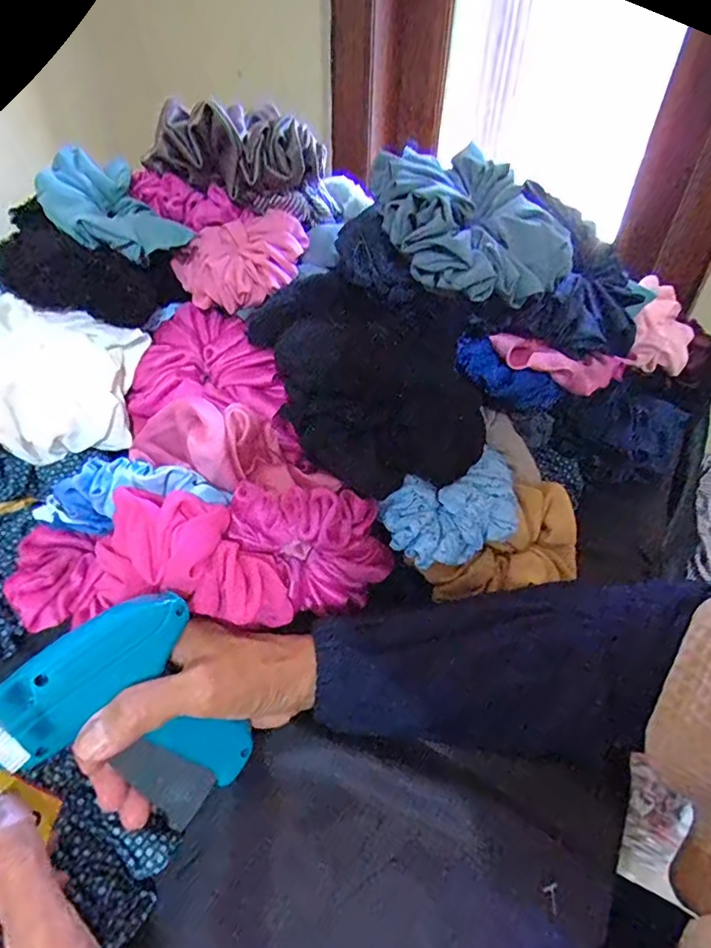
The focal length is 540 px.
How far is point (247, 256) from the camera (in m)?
0.389
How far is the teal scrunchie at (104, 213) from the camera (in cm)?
38.9
